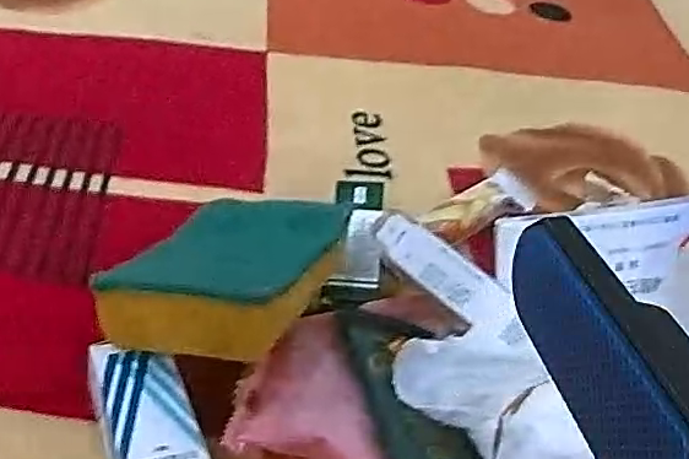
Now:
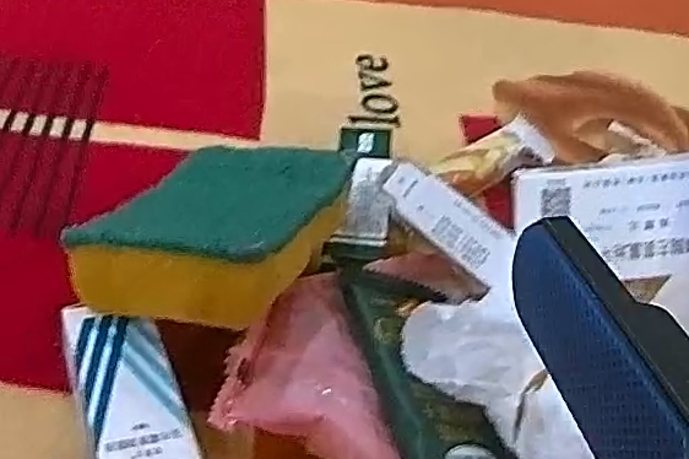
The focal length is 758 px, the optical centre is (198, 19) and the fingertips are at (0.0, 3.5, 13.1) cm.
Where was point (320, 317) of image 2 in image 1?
[319, 352]
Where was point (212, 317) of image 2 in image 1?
[224, 351]
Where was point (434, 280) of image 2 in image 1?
[421, 318]
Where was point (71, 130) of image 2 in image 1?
[90, 184]
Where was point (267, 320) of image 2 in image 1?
[272, 355]
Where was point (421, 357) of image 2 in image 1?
[410, 386]
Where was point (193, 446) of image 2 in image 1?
out of view
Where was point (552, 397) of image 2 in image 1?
[528, 417]
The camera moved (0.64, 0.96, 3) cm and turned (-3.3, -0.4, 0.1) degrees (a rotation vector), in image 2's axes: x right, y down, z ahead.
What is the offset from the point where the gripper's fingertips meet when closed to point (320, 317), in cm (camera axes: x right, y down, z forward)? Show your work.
In image 1: (319, 352)
Lens distortion: too large to triangulate
Depth ≈ 23.3 cm
Right of the camera ≈ 4.0 cm
Down from the camera ≈ 9.8 cm
Offset = (right, down, depth) - fingertips = (4.0, 9.8, 23.3) - (0.0, 3.5, 13.1) = (4.0, 6.3, 10.2) cm
Would closing now pinch that exact spot? no
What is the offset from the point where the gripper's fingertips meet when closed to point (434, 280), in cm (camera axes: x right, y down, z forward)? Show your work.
In image 1: (421, 318)
Lens distortion: too large to triangulate
Depth ≈ 24.5 cm
Right of the camera ≈ 8.3 cm
Down from the camera ≈ 9.1 cm
Offset = (right, down, depth) - fingertips = (8.3, 9.1, 24.5) - (0.0, 3.5, 13.1) = (8.3, 5.6, 11.4) cm
Would closing now pinch that exact spot? no
